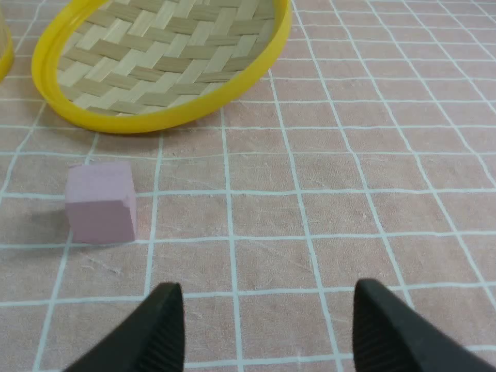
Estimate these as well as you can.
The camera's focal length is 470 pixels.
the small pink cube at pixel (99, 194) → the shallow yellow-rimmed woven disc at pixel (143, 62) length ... 19.2 centimeters
